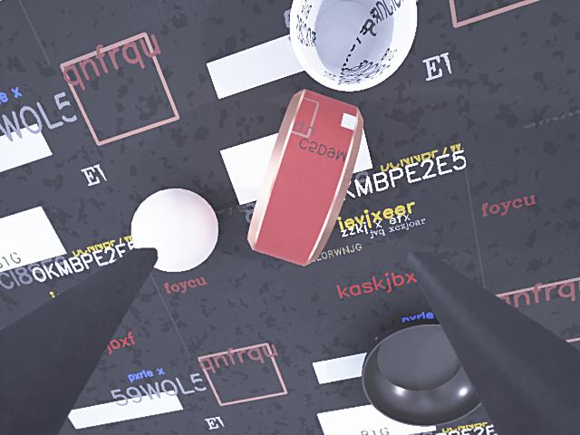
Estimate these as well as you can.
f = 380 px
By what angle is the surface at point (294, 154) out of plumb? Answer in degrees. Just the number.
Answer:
62
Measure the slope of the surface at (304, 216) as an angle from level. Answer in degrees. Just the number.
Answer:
4
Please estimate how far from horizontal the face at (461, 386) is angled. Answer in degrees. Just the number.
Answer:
48
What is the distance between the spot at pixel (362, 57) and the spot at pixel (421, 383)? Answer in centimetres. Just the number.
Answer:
23
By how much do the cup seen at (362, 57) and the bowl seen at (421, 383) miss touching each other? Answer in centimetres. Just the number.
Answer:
15
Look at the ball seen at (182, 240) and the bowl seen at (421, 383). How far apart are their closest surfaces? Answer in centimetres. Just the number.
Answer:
12
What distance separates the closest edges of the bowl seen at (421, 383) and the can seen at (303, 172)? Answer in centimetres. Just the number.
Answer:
8
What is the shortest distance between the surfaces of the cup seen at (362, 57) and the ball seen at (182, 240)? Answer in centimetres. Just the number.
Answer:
10
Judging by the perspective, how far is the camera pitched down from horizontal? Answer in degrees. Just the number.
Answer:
69
